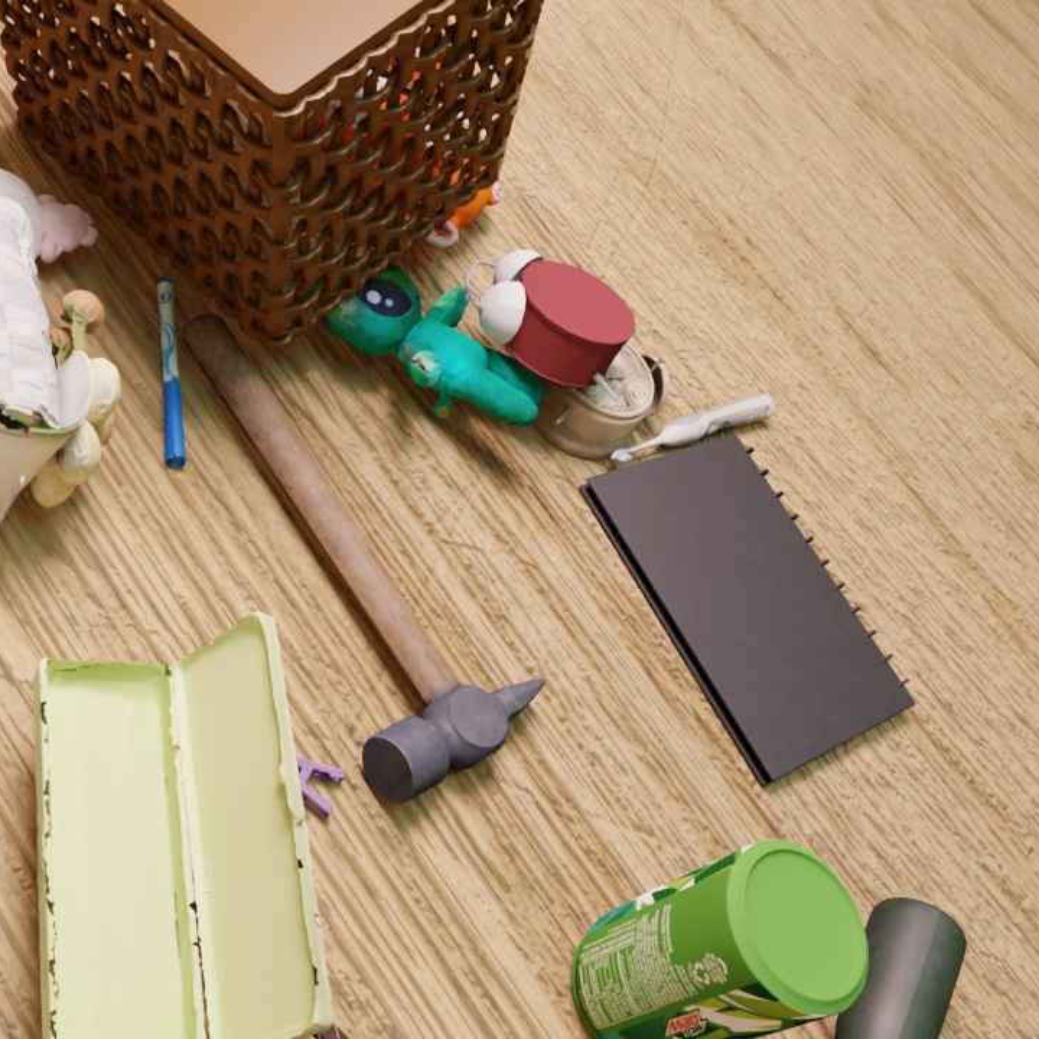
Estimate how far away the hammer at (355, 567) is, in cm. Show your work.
Edge pixels: (180, 334), (518, 715)
Actual span parallel to the image plane ≈ 30.3 cm
Apparent span = √((518 − 180)² + (715 − 334)²) = 509 px
Focal length ≈ 1320 px
Depth = focal length × actual span / apparent span = 1320 × 30.3 / 509 = 78.6 cm
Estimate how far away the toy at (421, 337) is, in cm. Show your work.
Edge pixels: (365, 283), (536, 419)
Actual span parallel to the image plane ≈ 14.4 cm
Apparent span = √((536 − 365)² + (419 − 283)²) = 218 px
Depth = focal length × actual span / apparent span = 1320 × 14.4 / 218 = 87.2 cm
